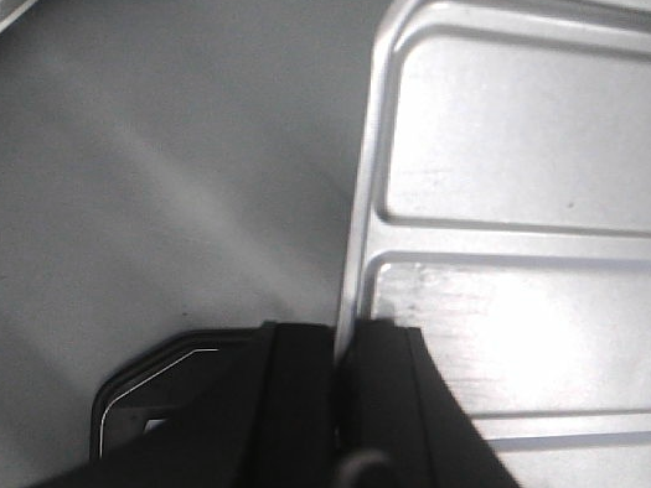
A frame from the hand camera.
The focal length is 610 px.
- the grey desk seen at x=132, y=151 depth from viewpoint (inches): 38.3
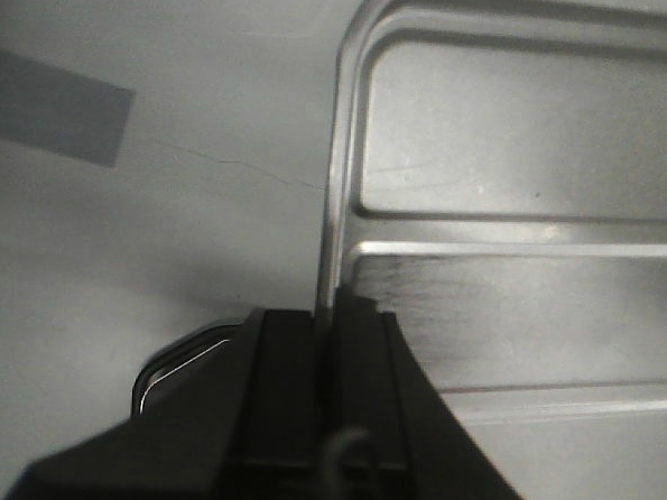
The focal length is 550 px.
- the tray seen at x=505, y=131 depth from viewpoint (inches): 6.0
